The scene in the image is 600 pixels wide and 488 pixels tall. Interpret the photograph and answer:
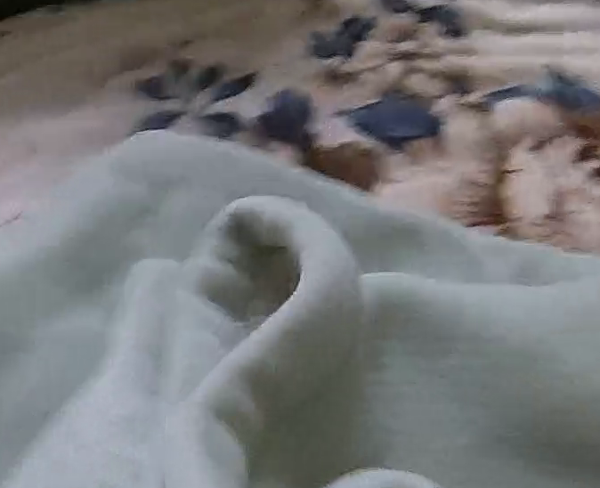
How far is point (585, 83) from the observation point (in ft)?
0.911

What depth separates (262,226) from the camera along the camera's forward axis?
146 mm

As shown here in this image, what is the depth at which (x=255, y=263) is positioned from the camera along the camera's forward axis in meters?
0.147

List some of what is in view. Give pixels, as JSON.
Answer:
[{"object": "bed", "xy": [43, 71]}]

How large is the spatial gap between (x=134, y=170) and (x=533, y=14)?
290 millimetres

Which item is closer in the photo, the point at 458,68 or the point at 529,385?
the point at 529,385

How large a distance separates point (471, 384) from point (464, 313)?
18mm

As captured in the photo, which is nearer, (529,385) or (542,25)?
(529,385)

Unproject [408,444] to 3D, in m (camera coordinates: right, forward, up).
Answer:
(0.026, 0.117, -0.045)

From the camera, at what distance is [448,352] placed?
0.129 m

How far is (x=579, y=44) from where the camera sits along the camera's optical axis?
30.6 centimetres

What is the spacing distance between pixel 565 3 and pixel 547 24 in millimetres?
50

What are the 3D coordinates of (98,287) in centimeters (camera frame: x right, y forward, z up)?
(-6.3, 16.4, -1.2)

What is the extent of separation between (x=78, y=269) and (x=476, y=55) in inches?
9.57

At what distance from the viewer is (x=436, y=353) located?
13.0 centimetres

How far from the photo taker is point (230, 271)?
14.6cm

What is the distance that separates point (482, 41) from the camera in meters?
0.300
